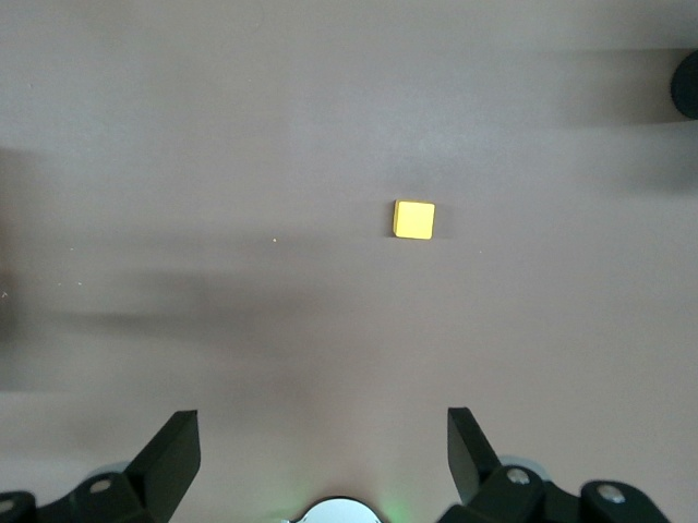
Does the block surpass 10 cm in width?
Answer: no
Give me the depth of the block.
Answer: Along the camera's viewing axis, the block is 59.0 cm out.
